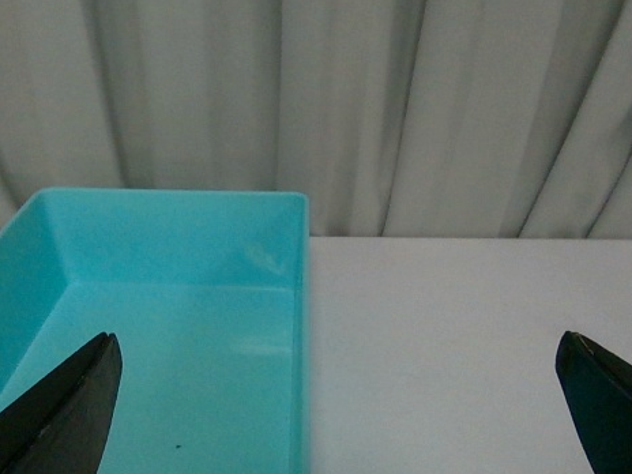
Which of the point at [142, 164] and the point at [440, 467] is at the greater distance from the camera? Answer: the point at [142, 164]
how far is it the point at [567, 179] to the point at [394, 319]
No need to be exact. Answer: 10 inches
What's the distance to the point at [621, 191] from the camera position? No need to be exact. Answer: 23 inches
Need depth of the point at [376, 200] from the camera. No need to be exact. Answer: 23 inches
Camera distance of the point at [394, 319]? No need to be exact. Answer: 20 inches
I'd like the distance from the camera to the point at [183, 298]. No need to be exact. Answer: 20 inches
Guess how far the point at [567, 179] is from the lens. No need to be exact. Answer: 23 inches
